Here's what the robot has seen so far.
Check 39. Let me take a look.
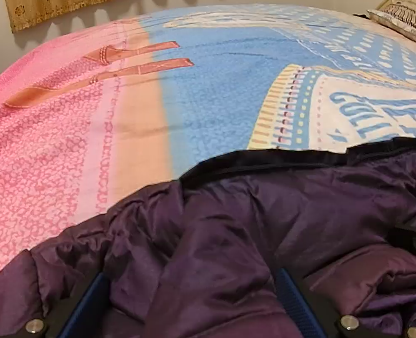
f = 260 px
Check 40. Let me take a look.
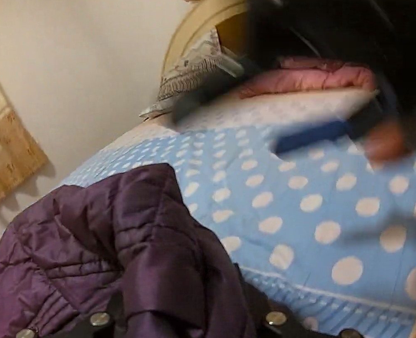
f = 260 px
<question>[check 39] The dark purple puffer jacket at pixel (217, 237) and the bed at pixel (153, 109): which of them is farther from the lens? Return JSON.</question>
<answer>{"result": "bed"}</answer>
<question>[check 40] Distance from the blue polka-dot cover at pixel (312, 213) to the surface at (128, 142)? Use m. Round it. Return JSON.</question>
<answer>{"result_m": 1.12}</answer>
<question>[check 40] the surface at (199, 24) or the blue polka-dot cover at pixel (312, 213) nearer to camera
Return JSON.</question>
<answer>{"result": "blue polka-dot cover at pixel (312, 213)"}</answer>
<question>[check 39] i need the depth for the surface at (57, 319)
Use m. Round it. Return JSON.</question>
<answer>{"result_m": 0.06}</answer>
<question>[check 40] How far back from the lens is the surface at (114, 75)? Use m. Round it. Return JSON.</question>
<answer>{"result_m": 2.29}</answer>
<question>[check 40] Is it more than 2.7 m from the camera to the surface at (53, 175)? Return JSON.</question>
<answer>{"result": false}</answer>
